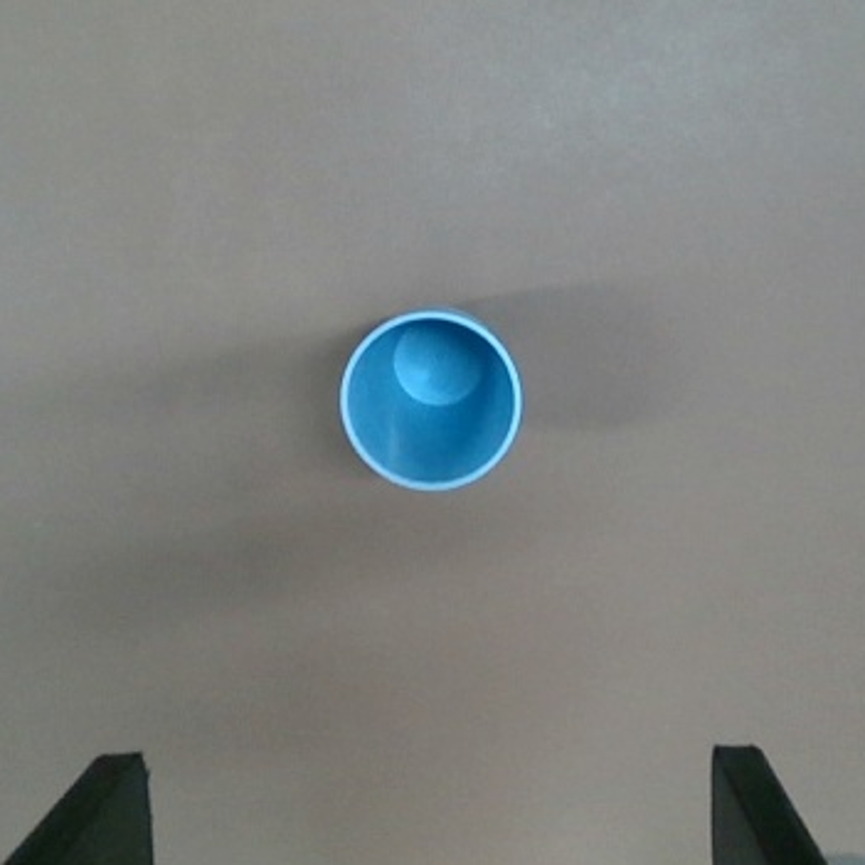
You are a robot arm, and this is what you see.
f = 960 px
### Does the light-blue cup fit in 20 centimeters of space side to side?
yes

